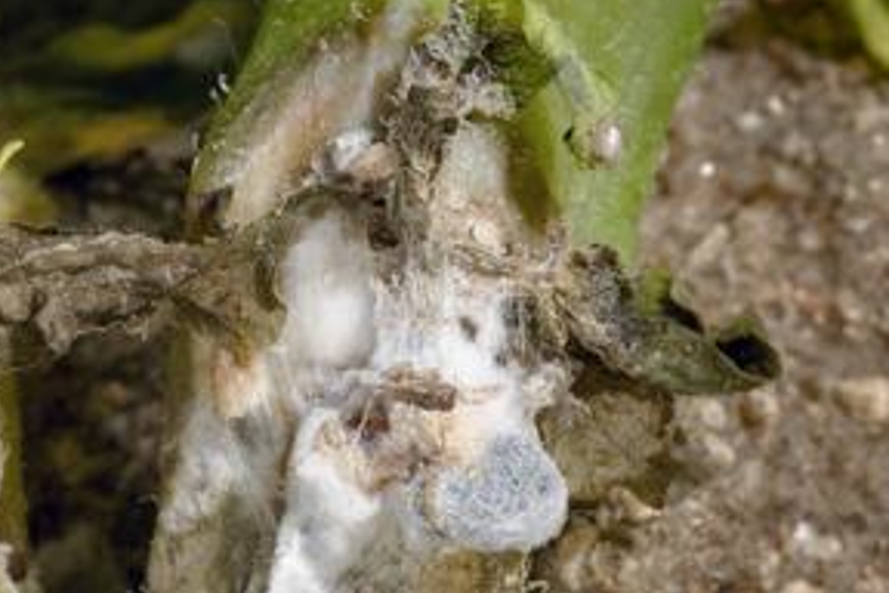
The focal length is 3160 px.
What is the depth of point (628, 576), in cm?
17.3
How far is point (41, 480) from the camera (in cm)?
17.8
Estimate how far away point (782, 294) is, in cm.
18.2
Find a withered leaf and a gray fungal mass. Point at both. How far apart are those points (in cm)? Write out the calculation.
Withered leaf: at (659, 332), depth ≈ 14.6 cm
Gray fungal mass: at (501, 498), depth ≈ 14.6 cm
Gap across the image ≈ 1.1 cm
Depth gap = 14.6 − 14.6 = 0.0 cm
Straight-line distance = √(gap across the image² + depth gap²) = √(1.1² + 0.0²) = 1.1 cm
